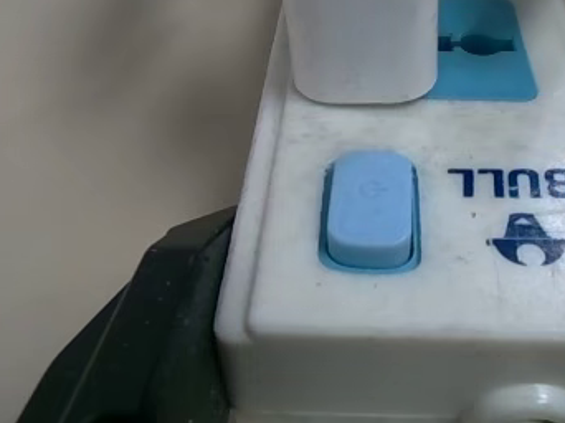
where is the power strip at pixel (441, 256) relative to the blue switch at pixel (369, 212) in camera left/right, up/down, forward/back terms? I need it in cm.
Right by 0.9cm, down by 0.6cm, back by 0.0cm
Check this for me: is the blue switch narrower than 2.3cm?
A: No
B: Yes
B
